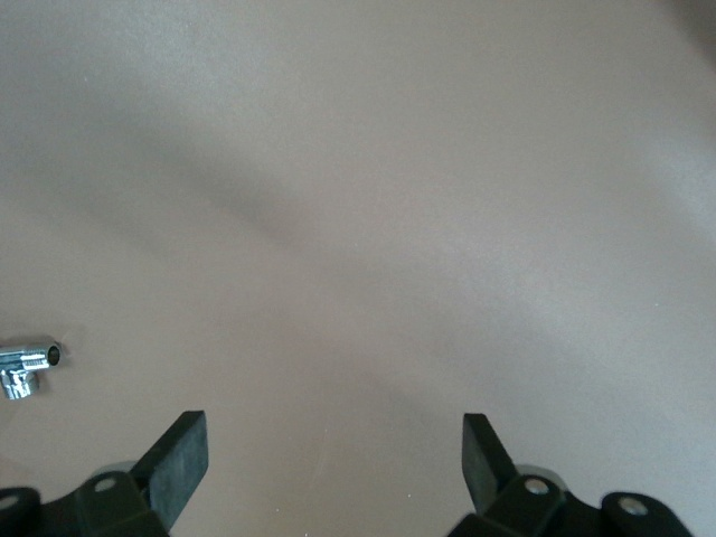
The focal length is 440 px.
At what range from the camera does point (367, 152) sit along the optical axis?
0.991 feet

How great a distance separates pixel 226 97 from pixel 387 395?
0.249 m

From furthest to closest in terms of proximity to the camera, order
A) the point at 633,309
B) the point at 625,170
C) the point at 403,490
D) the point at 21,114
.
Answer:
the point at 403,490, the point at 633,309, the point at 625,170, the point at 21,114

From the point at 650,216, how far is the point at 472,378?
0.184m

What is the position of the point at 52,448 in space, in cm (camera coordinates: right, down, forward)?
(-24.4, 13.8, 33.9)

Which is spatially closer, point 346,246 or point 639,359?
point 346,246

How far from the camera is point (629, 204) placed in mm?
324

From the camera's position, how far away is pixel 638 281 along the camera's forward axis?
0.339 metres

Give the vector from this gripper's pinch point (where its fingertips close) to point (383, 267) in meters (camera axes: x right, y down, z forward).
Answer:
(0.026, -0.066, 0.158)

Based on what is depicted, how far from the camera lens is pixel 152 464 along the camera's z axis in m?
0.117

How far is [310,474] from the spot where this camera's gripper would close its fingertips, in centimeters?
22.5

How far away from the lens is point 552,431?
0.366 m

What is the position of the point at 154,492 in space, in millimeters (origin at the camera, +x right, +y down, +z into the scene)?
(-55, 59, 115)

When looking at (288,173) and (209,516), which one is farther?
(209,516)

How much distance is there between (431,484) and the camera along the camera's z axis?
0.370 meters

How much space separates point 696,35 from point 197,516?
527 millimetres

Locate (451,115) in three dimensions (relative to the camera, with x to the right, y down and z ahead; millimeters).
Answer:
(62, -109, 300)

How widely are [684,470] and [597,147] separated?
0.988 feet

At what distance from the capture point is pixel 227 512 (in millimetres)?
364

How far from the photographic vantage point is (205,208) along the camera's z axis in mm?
304

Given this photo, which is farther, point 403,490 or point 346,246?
point 403,490

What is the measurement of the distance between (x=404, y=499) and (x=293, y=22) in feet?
1.243

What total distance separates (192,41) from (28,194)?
0.502 ft

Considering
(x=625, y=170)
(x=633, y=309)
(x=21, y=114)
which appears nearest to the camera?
(x=21, y=114)

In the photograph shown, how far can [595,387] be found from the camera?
35.9 cm

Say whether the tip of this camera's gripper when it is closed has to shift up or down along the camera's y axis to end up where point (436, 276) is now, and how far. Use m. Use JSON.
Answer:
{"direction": "up", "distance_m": 0.060}

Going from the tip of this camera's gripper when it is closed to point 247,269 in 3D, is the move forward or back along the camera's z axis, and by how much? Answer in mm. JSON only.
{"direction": "forward", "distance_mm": 151}
